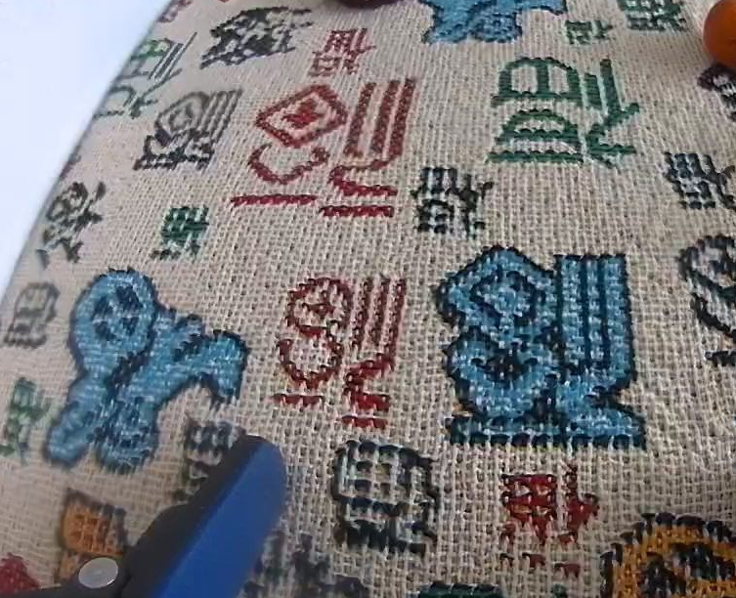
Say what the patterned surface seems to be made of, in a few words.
Coarse woven fabric
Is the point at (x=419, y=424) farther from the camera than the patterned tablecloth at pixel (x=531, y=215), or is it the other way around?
the patterned tablecloth at pixel (x=531, y=215)
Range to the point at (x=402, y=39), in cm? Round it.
about 21 cm
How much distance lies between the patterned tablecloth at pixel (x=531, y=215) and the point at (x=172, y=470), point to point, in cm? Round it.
about 11 cm
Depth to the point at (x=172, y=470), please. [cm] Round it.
about 13 cm
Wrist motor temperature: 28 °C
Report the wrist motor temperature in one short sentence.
The wrist motor temperature is 28 °C.
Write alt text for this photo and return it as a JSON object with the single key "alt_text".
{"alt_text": "Close view of a beige woven cloth covered in colourful character-like motifs, with a gripper finger at the lower left."}
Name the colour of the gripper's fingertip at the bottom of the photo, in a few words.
Dark blue
